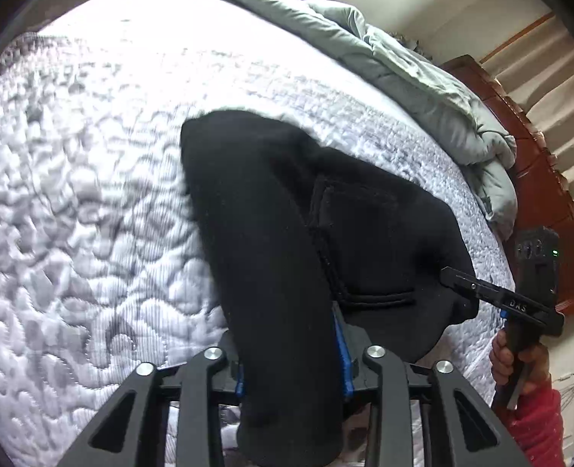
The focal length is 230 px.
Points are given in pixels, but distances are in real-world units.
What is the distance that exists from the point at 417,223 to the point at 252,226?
0.674 feet

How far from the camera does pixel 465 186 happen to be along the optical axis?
0.650 m

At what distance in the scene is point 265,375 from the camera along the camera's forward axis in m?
0.076

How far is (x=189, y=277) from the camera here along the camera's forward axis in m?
0.140

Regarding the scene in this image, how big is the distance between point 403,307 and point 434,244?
0.304ft

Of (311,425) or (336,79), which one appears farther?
(336,79)

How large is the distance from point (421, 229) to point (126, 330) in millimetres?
282

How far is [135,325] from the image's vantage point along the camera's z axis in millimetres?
107

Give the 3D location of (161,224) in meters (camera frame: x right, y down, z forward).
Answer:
(-0.086, -0.007, 0.144)

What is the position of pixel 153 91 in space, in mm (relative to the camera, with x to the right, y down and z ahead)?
(-146, -158, 191)

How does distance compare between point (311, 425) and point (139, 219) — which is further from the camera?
point (139, 219)

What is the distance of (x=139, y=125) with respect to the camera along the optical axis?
16.5 centimetres

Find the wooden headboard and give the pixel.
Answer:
(541, 187)

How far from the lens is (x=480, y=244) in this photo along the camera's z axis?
19.06 inches

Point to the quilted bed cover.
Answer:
(85, 218)

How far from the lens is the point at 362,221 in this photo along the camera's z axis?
20.2 centimetres

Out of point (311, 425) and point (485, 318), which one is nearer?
point (311, 425)

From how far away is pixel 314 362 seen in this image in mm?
79

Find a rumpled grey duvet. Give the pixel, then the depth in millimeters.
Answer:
[427, 84], 592 millimeters

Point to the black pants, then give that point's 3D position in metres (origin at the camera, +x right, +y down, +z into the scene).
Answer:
(279, 256), at (-0.004, 0.010, 0.104)

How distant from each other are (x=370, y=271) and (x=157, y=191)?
0.181 meters
